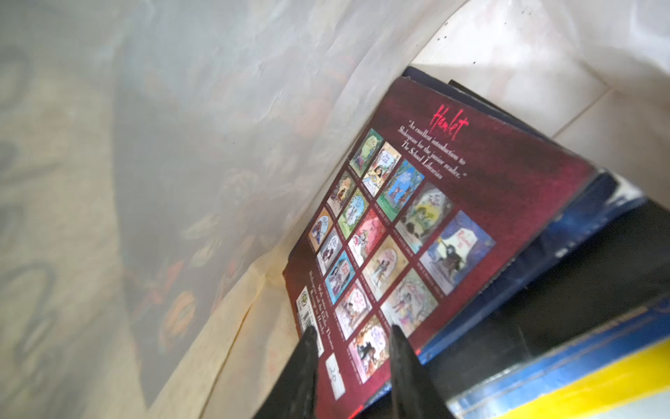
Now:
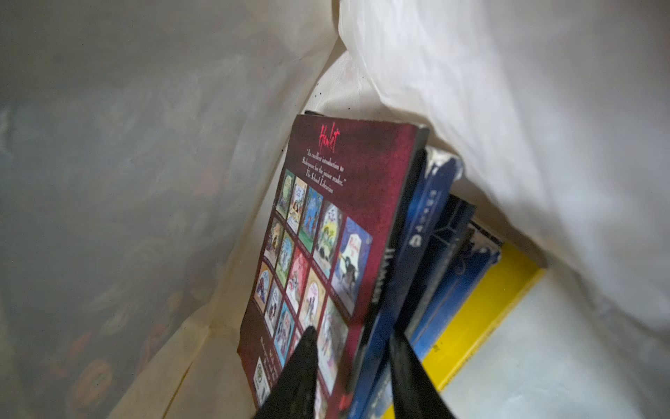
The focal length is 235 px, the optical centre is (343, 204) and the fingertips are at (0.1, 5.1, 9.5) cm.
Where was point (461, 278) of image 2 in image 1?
[652, 323]
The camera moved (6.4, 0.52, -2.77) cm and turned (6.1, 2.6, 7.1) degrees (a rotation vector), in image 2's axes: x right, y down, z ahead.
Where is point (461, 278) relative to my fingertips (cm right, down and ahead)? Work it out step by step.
Same point in image 1: (652, 323)
Lens distortion: small
Without the rotation = (652, 323) rotated by (-6.1, -2.6, -7.1) degrees = (652, 309)
Shift in x = 652 - 461 = 191 px
Pixels from centre = 652 - 343 = 309 px
Depth = (focal length * move right - pixels from centre * move ahead) / shift = (235 * 6.4 - 309 * (-2.77)) / 191 = (1504 - (-855.93)) / 191 = 2359.93 / 191 = 12.4 cm
Right of the camera ≈ 6.2 cm
Down from the camera ≈ 3.6 cm
From the fingertips = (right, down, depth) - fingertips = (6.2, 3.6, 12.4) - (0.1, 5.1, 9.5) = (6.1, -1.5, 2.9) cm
Would closing now pinch that exact spot? no
